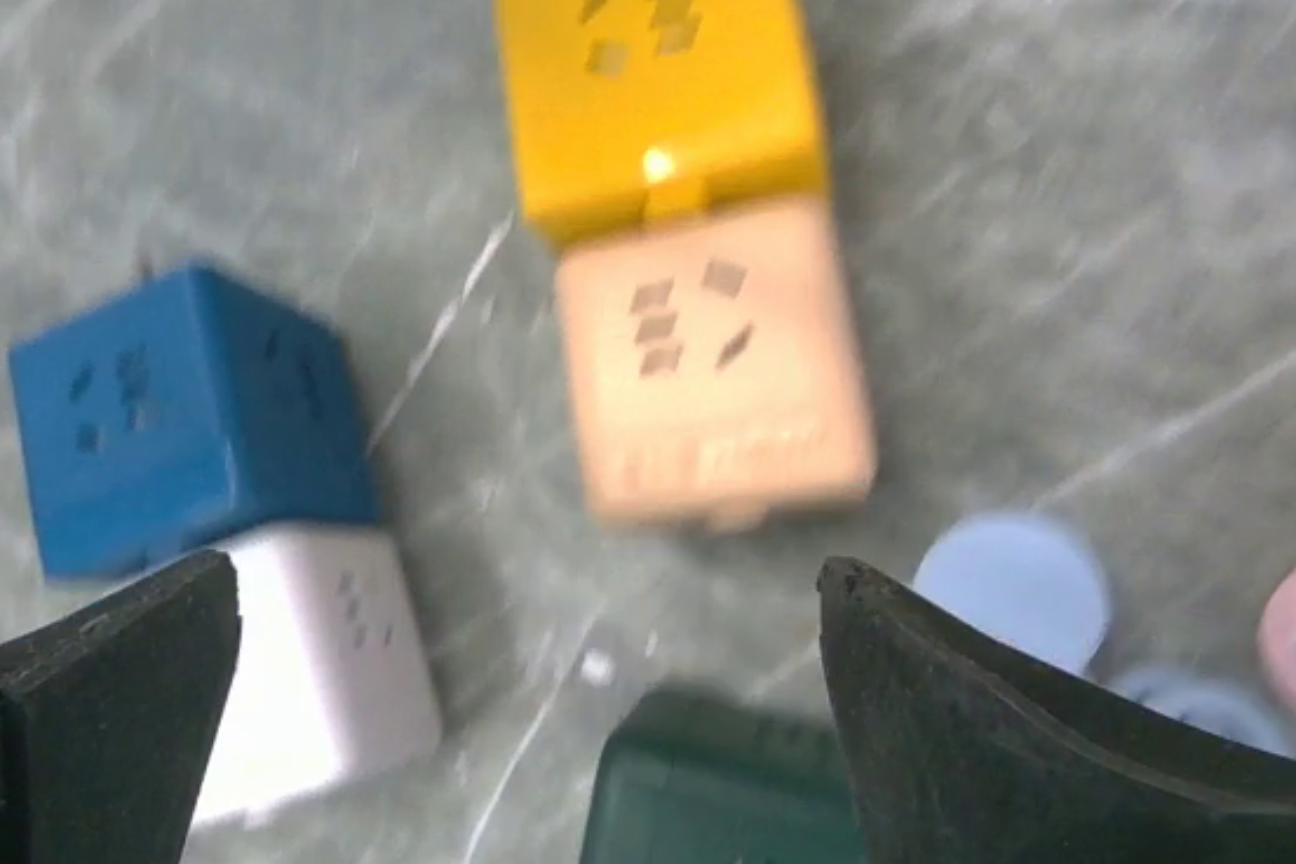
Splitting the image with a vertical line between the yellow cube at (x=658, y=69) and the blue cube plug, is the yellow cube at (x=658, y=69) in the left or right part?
right

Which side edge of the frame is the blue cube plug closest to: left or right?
left

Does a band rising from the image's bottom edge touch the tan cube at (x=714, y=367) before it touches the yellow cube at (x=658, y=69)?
yes

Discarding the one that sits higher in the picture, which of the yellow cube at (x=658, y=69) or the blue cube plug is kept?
the blue cube plug

